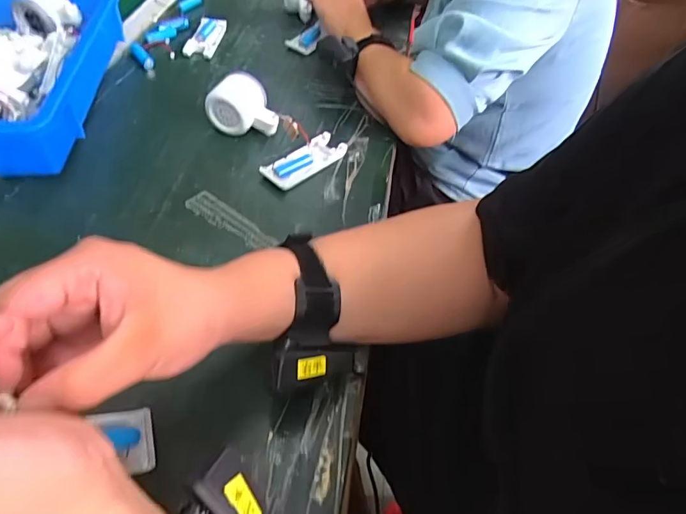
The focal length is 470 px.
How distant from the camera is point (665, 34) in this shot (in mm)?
1594

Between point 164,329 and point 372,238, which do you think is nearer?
point 164,329

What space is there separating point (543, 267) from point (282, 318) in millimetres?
181

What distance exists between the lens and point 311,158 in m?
0.549

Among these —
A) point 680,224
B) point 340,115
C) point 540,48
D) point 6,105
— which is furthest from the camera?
point 340,115

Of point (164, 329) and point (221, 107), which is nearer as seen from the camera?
point (164, 329)

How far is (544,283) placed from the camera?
0.299 meters

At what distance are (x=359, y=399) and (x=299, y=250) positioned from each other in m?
0.130

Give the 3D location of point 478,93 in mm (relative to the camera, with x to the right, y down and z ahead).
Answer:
(161, -193, 544)

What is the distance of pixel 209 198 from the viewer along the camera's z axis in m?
0.507

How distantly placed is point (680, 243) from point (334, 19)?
0.590 m

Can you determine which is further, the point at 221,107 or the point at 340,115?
the point at 340,115

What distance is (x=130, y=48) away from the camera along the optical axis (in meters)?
0.670

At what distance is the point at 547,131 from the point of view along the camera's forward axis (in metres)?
0.688

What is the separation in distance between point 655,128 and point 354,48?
44.0cm

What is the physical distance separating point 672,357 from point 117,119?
61.0cm

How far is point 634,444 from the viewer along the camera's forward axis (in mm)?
220

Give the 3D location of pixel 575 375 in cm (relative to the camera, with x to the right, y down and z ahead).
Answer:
(13.1, 6.7, 25.8)

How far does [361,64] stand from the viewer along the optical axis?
0.609 m

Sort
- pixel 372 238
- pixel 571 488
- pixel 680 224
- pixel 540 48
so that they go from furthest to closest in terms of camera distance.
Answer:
pixel 540 48, pixel 372 238, pixel 571 488, pixel 680 224

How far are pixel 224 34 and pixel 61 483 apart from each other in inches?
27.96

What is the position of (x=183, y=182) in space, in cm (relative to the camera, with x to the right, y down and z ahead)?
(-17.3, -8.1, 51.1)

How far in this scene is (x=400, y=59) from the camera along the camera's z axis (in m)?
0.575
